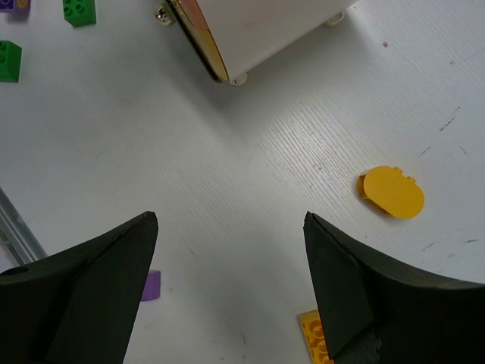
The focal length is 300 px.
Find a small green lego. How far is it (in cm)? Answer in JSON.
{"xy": [79, 11], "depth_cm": 36.2}
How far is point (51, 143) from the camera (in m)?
0.385
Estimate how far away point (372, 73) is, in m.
0.331
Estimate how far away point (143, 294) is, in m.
0.340
